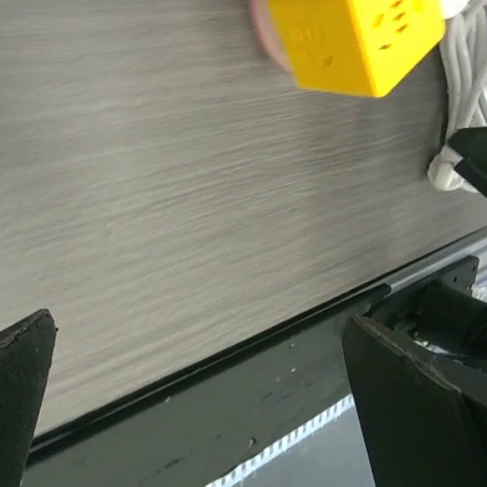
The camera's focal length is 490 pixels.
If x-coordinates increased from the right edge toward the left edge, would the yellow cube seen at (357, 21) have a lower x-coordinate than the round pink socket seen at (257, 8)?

Yes.

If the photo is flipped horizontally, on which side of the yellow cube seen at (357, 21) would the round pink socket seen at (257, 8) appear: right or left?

Right.

